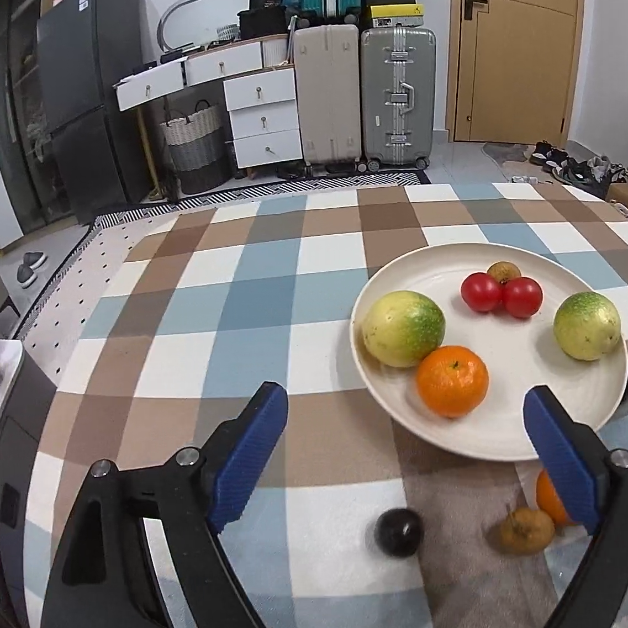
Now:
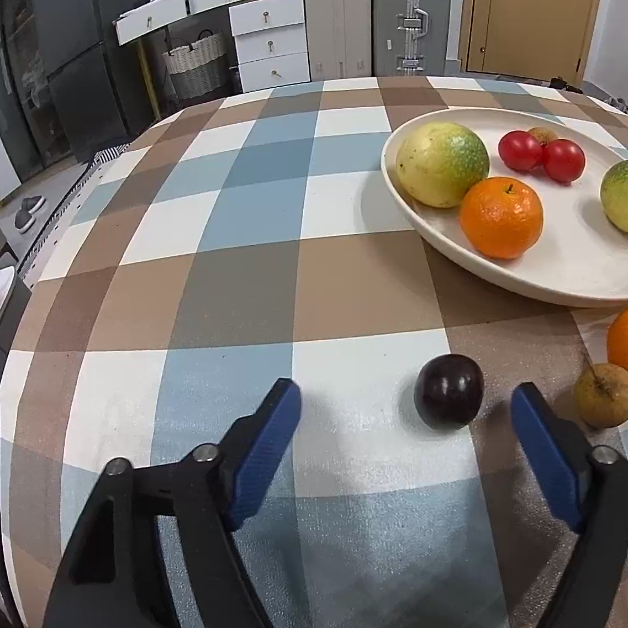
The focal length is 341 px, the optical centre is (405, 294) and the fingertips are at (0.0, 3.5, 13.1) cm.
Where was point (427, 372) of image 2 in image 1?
[381, 522]
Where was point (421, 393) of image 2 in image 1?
[377, 536]
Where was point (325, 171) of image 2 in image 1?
[306, 319]
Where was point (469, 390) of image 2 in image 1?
[411, 536]
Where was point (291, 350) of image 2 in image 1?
[284, 494]
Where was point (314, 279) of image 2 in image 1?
[299, 434]
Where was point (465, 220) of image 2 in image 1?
[420, 387]
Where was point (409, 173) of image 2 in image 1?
[372, 345]
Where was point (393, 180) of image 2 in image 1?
[360, 347]
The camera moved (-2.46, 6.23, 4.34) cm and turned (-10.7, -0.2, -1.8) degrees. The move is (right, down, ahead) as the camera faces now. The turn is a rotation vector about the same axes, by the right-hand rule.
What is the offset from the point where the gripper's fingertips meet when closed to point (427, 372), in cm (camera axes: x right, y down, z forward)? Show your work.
In image 1: (381, 522)
Lens distortion: too large to triangulate
Depth by eye ≈ 13.2 cm
Right of the camera = (x − centre x) × depth ÷ focal length = (427 − 405) × 13.2 ÷ 341 = 0.9 cm
Down from the camera = (y − centre y) × depth ÷ focal length = (372 − 294) × 13.2 ÷ 341 = 3.0 cm
From the fingertips = (right, down, depth) − fingertips = (0.9, 3.0, 13.2) − (0.0, 3.5, 13.1) = (0.9, -0.5, 0.1) cm
If I closed now, would that point be between the fingertips? yes
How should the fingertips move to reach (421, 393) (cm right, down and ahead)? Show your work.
In image 1: (377, 536)
Lens distortion: too large to triangulate
Depth by eye ≈ 13.0 cm
Right of the camera = (x − centre x) × depth ÷ focal length = (421 − 405) × 13.0 ÷ 341 = 0.6 cm
Down from the camera = (y − centre y) × depth ÷ focal length = (393 − 294) × 13.0 ÷ 341 = 3.8 cm
From the fingertips = (right, down, depth) − fingertips = (0.6, 3.8, 13.0) − (0.0, 3.5, 13.1) = (0.6, 0.3, -0.1) cm
If I closed now, would that point be between the fingertips? yes
